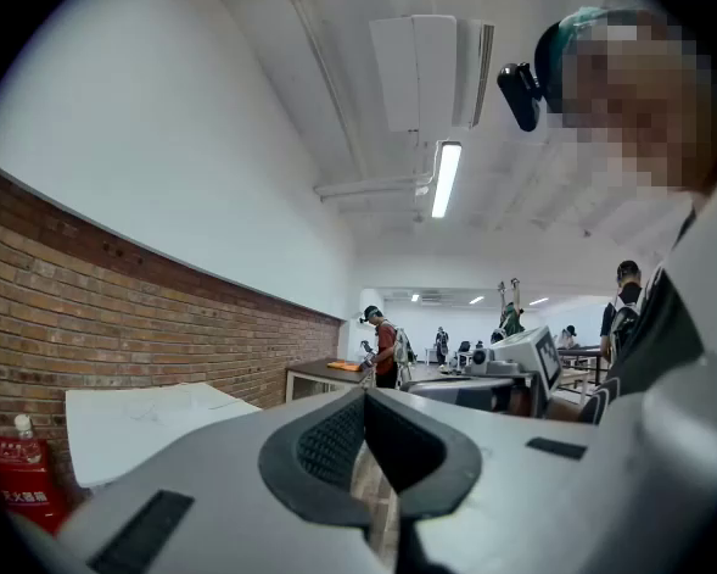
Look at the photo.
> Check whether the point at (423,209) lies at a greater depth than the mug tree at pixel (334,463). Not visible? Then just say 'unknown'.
unknown
> At which pixel can you see a long ceiling light, and how far away, in m? Not visible? Then just say 'unknown'.
(442,178), 1.83 m
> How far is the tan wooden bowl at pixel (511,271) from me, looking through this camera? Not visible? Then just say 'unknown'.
unknown
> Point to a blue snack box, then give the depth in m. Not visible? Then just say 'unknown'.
unknown
